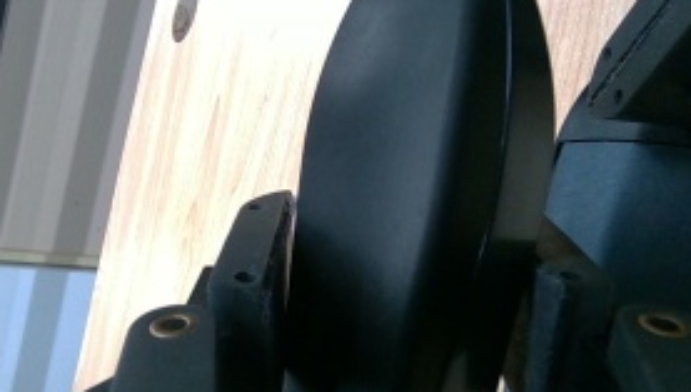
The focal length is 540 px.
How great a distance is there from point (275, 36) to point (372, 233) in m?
0.253

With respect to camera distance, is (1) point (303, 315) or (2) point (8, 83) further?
(2) point (8, 83)

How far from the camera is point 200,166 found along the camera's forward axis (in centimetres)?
35.8

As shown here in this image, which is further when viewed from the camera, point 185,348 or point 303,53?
point 303,53

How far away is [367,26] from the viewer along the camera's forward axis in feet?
0.264

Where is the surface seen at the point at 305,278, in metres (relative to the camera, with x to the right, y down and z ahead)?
(-0.006, 0.013, 0.085)

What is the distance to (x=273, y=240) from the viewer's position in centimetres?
8.7

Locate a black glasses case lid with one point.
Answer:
(410, 156)

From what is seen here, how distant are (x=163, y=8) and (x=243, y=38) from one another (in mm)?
183

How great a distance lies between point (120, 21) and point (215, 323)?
153.0 centimetres

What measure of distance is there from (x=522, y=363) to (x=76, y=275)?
1.467 m

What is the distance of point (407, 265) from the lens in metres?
0.068

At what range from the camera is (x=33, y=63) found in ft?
4.221

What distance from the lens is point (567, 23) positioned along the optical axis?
0.166 m

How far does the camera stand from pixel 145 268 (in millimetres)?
412

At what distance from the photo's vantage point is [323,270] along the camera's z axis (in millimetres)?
82

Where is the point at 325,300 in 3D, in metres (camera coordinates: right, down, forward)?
(-0.003, 0.016, 0.081)

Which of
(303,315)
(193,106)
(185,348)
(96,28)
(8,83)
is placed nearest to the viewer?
(185,348)
